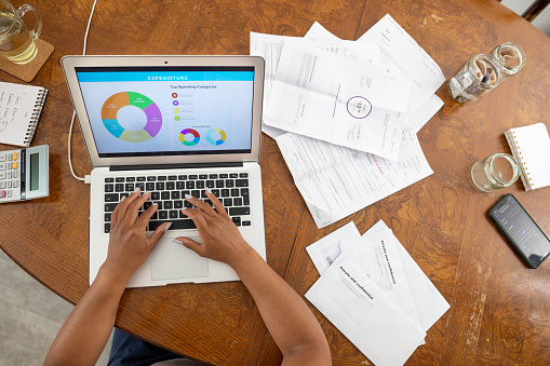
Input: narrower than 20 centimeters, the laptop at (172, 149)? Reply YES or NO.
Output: NO
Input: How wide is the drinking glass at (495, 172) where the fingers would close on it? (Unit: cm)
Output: 6.5 centimeters
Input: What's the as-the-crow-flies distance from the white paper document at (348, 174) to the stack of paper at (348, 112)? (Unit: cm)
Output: 12.2 centimeters
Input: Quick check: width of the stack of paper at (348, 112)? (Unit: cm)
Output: 36.4 centimeters
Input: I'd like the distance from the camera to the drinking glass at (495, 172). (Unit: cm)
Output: 93.9 centimeters
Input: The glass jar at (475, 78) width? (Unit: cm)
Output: 7.0 centimeters
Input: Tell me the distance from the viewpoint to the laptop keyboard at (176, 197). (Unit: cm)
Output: 86.7 centimeters
